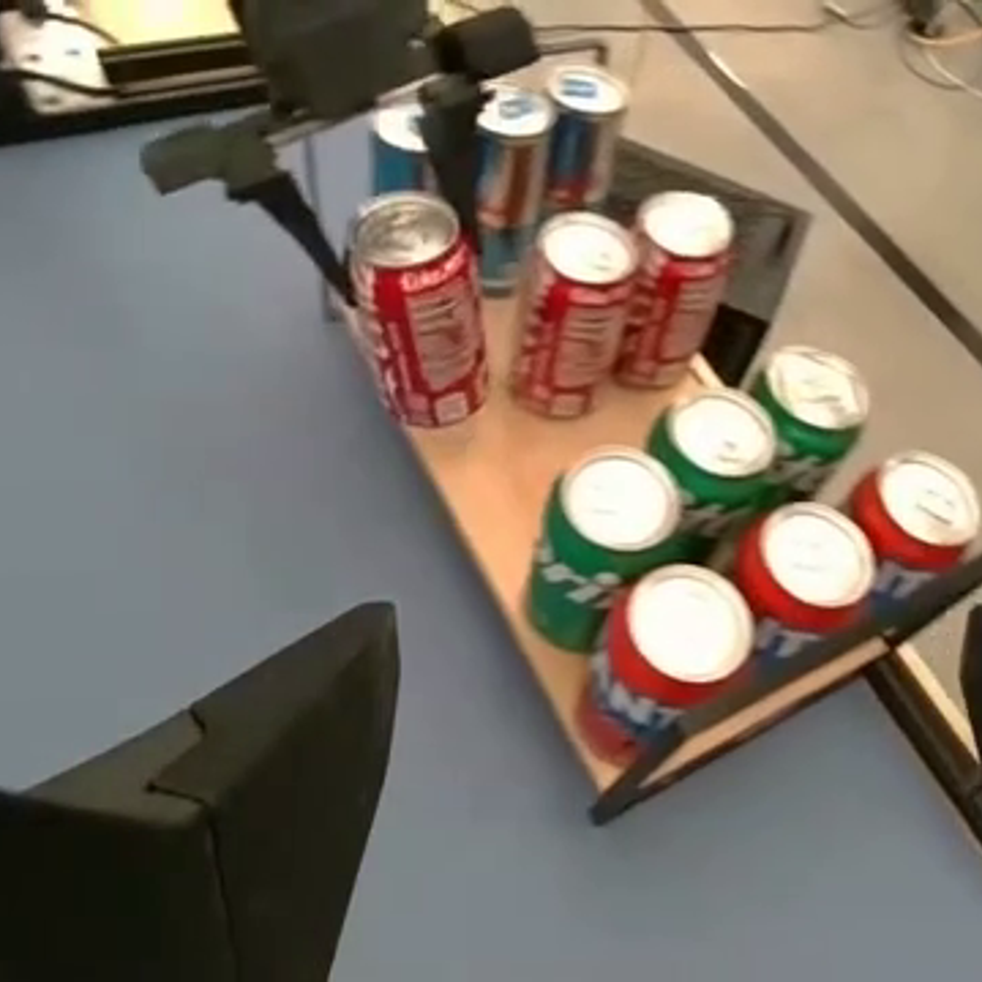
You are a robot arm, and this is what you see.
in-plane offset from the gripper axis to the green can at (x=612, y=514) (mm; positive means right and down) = [-9, 94]
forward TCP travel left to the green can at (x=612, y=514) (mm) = 279
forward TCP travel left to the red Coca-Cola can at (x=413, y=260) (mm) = 343
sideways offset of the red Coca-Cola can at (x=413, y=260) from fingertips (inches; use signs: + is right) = -4.2
